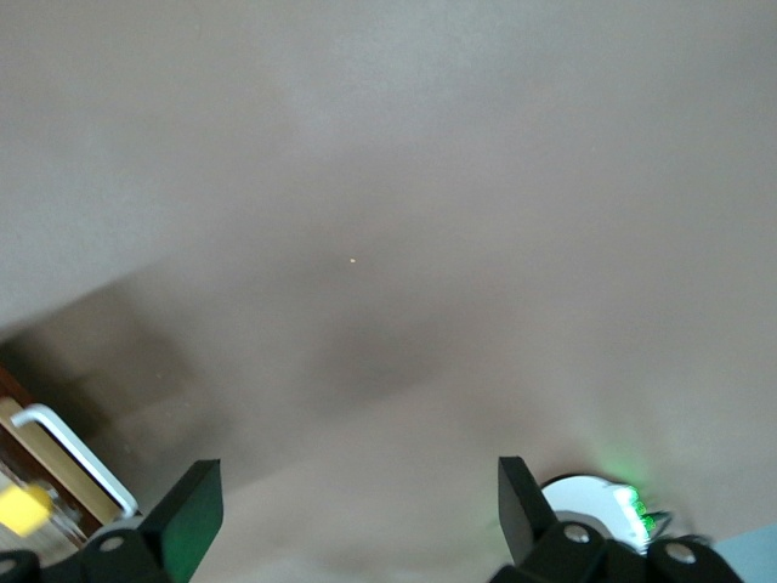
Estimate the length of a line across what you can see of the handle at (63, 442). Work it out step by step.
True size ≈ 16.1 cm
Opposite edges: (22, 409), (136, 502)
Size in the image = √((136 - 22)² + (502 - 409)²) = 147 px
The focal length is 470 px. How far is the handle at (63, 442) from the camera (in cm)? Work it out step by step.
Distance from the camera = focal length · true size / size in the image = 470 · 16.1 / 147 = 51.5 cm
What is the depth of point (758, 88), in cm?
51.6
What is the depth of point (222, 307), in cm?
60.2
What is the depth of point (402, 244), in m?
0.576
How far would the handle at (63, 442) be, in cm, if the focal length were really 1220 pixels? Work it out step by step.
Distance from the camera = focal length · true size / size in the image = 1220 · 16.1 / 147 = 133.6 cm
